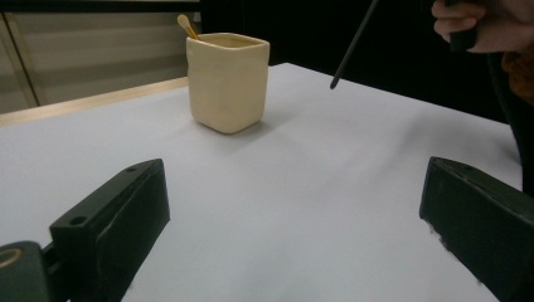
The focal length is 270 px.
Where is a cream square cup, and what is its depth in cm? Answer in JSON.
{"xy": [228, 55], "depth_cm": 29.6}
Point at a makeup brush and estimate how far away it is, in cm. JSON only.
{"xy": [183, 18], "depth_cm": 31.0}
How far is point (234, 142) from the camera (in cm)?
34.1
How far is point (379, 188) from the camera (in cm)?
28.7
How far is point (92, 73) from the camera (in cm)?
135.5
